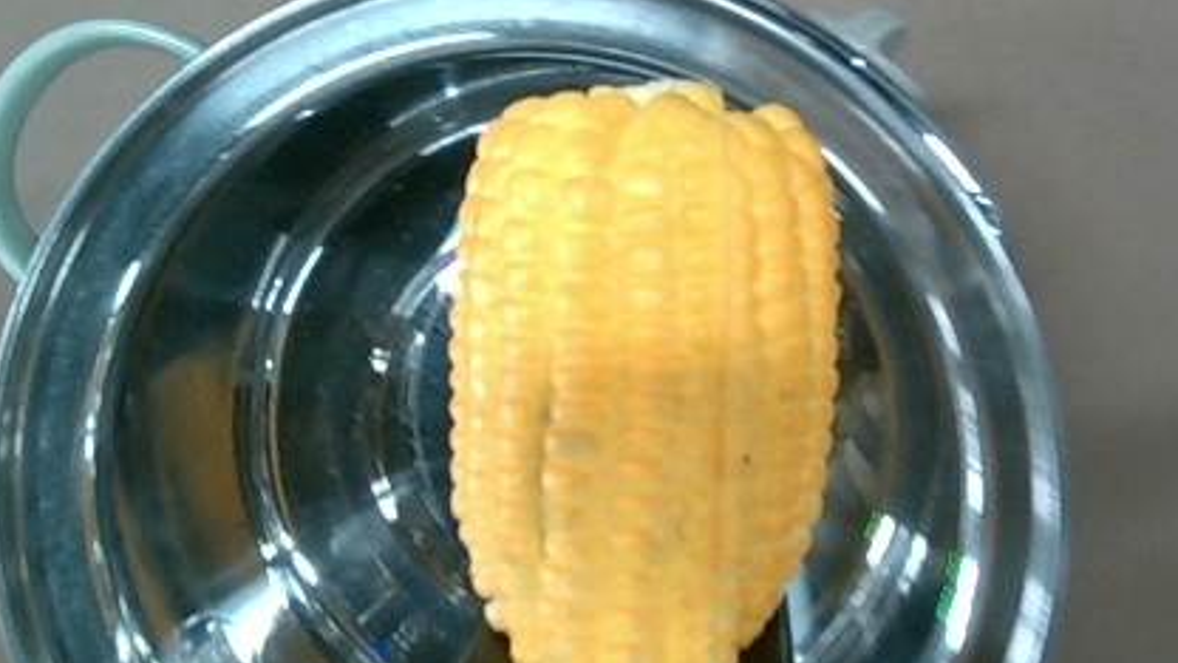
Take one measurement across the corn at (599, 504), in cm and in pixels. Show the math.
Actual size ≈ 4.5 cm
Edge pixels: (454, 504), (819, 504)
Apparent size = 819 − 454 = 365 px
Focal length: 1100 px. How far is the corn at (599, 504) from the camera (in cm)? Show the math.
Distance from the camera = focal length × actual size / apparent size = 1100 × 4.5 / 365 = 13.6 cm
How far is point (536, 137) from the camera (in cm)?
13.3
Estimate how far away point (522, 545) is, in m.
0.128
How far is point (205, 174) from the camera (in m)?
0.244
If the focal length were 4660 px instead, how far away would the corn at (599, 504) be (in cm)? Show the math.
Distance from the camera = focal length × actual size / apparent size = 4660 × 4.5 / 365 = 57.5 cm
